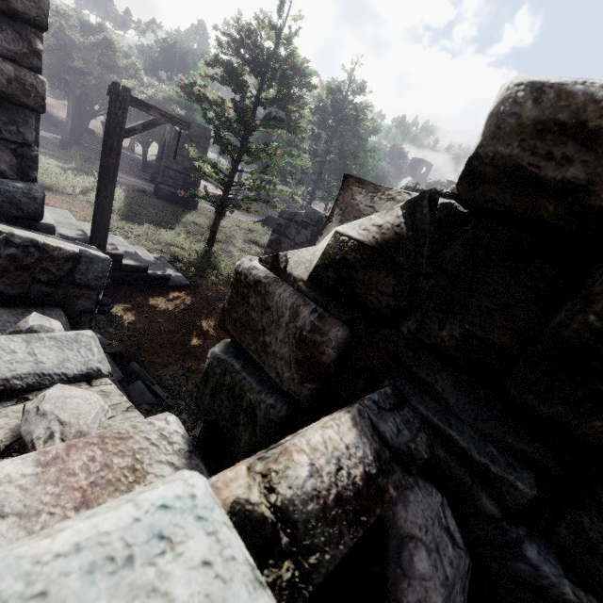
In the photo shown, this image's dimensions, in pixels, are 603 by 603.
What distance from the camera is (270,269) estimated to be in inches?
55.5

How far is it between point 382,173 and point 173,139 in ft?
129

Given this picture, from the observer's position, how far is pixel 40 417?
1647 millimetres

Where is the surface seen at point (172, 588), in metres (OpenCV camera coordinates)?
(-0.15, 0.32, 0.34)

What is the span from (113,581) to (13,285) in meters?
4.28

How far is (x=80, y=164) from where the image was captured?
18031 millimetres

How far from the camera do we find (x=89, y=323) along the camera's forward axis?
12.8ft

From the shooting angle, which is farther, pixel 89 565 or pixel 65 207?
pixel 65 207

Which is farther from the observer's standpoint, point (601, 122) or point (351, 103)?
point (351, 103)

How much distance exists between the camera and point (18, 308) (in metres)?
3.32

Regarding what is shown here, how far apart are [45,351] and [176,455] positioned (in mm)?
1666

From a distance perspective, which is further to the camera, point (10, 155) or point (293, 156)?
point (293, 156)

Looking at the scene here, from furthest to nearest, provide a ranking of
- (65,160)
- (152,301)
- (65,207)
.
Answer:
1. (65,160)
2. (65,207)
3. (152,301)

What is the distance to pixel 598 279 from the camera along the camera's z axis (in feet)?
2.21

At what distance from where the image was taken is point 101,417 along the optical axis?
71.7 inches

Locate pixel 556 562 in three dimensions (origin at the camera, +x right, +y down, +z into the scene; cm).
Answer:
(62, 63, 73)

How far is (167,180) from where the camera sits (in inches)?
762

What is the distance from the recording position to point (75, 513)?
1081 mm

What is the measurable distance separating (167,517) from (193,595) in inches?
3.7

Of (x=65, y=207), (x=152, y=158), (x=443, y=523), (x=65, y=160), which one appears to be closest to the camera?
(x=443, y=523)

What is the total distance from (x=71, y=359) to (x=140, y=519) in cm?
252

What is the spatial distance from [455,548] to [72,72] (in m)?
33.0

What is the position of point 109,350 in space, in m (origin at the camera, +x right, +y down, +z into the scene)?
(-3.74, 0.96, 5.88)
